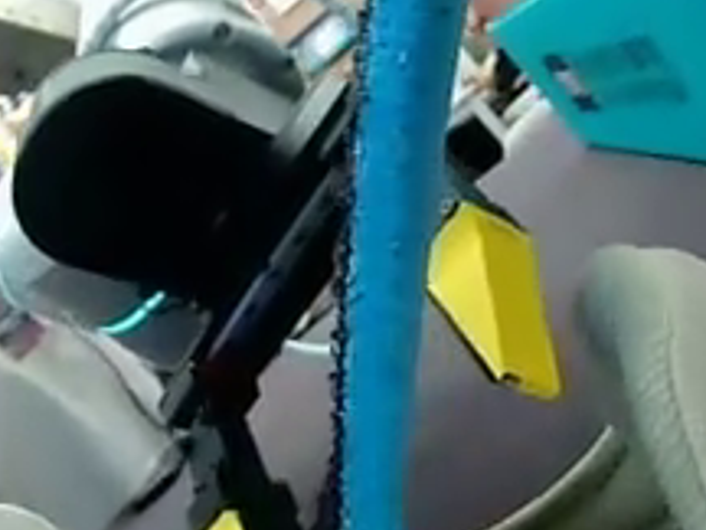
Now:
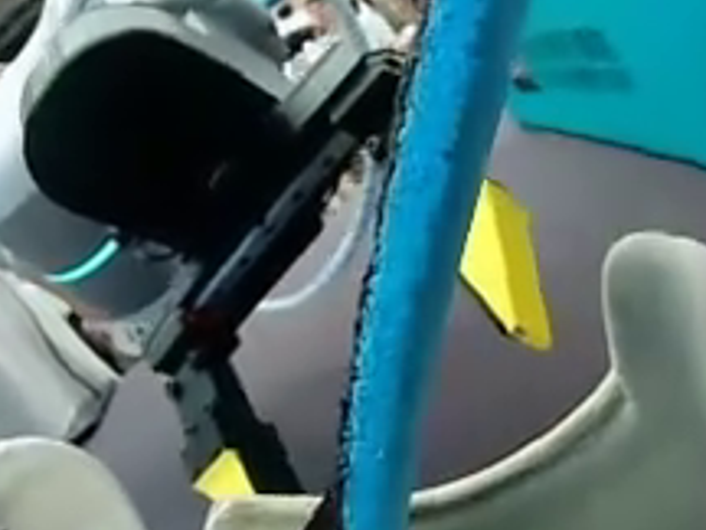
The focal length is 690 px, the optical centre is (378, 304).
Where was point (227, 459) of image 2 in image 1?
[227, 520]
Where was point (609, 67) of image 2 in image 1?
[663, 76]
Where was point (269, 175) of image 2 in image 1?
[272, 216]
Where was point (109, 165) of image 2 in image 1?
[105, 213]
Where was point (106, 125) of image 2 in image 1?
[96, 174]
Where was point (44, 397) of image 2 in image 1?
[124, 448]
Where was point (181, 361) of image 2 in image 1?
[192, 416]
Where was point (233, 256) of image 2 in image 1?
[241, 304]
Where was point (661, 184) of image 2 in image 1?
out of view
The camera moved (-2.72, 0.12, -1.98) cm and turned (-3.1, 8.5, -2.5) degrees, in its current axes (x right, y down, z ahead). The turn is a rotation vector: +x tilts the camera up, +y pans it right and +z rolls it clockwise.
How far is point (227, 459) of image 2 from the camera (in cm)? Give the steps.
Same point in image 1: (227, 520)
Lens distortion: too large to triangulate
Depth by eye ~ 20.0 cm
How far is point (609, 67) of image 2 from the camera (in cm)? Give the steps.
Same point in image 1: (663, 76)
Lens distortion: too large to triangulate
Depth by eye ~ 37.7 cm
